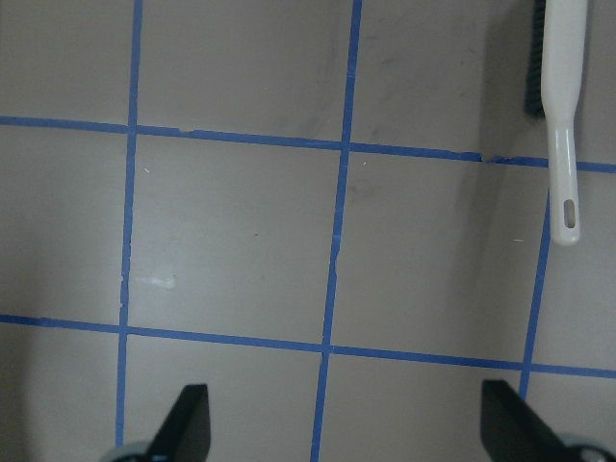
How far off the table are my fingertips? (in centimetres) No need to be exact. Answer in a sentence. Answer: The tool tip's height over the table is 36 cm.
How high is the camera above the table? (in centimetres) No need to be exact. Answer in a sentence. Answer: The lens's height over the table is 51 cm.
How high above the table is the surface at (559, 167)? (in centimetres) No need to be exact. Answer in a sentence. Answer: Relative to the table, the height of the surface at (559, 167) is 7 cm.
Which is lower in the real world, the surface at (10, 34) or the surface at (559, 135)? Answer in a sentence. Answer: Of the surface at (10, 34) and the surface at (559, 135), the surface at (10, 34) is lower.
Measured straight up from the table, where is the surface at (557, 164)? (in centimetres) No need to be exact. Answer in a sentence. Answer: Relative to the table, the height of the surface at (557, 164) is 7 cm.
